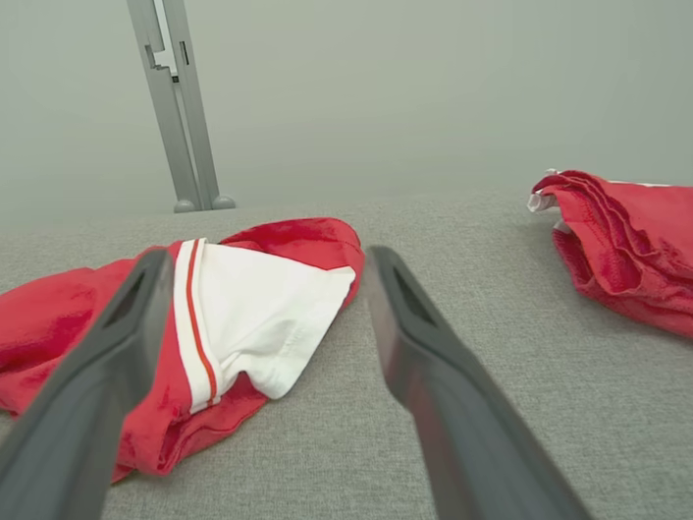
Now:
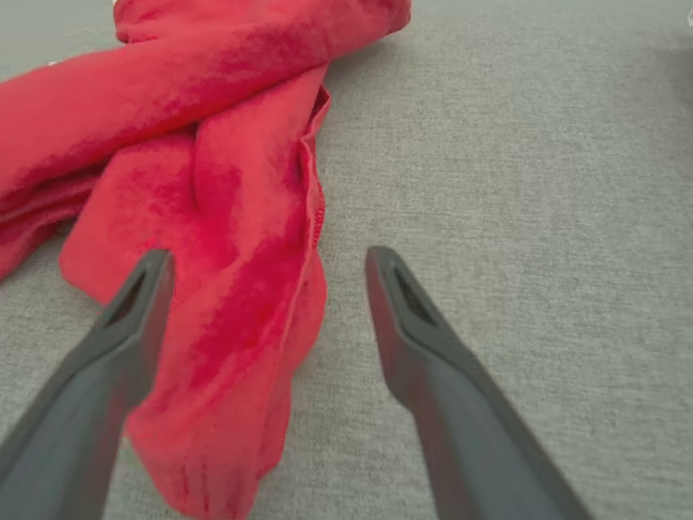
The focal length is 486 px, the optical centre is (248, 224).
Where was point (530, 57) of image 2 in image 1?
[437, 238]
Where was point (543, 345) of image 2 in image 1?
hidden
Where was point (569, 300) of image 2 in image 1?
hidden
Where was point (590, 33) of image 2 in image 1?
[475, 218]
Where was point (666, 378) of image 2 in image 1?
[534, 424]
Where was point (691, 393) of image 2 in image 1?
[550, 430]
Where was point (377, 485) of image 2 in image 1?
[379, 504]
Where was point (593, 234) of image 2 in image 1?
[485, 346]
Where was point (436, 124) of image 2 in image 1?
hidden
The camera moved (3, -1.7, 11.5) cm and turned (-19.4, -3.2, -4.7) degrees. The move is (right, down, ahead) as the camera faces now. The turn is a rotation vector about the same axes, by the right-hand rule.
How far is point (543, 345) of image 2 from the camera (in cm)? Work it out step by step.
In image 1: hidden, so can't triangulate
Depth: about 14.7 cm
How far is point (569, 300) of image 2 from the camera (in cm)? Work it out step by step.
In image 1: hidden, so can't triangulate
Depth: about 15.6 cm
